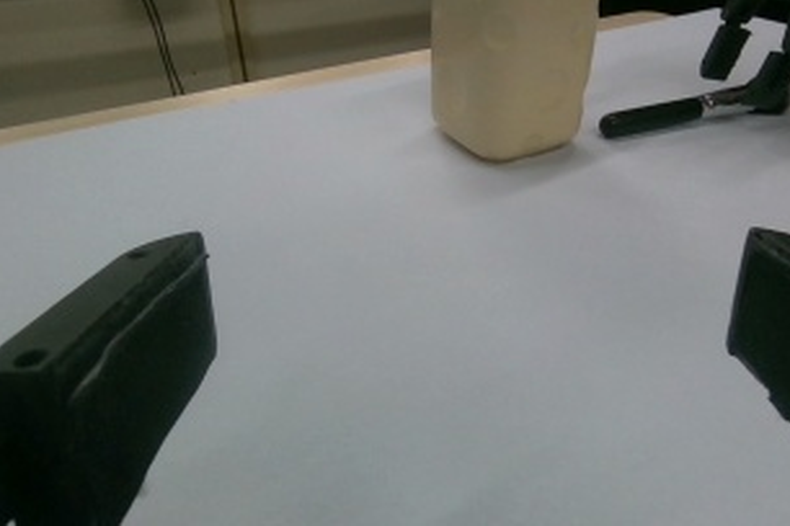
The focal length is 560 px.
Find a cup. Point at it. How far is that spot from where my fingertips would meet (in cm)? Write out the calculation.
Where the fingertips would meet: pixel (464, 253), depth ≈ 11.4 cm
Cup: pixel (512, 21), depth ≈ 29.8 cm
Forward = object depth - fingertip depth = 29.8 - 11.4 = 18.4 cm
Right of the fingertips ≈ 4.2 cm
Down from the fingertips ≈ -11.2 cm
Straight-line distance = √(forward² + right² + down²) = √(18.4² + 4.2² + (-11.2)²) = 21.9 cm
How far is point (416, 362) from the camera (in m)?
0.217
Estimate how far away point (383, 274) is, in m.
0.262
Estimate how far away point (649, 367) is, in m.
0.214
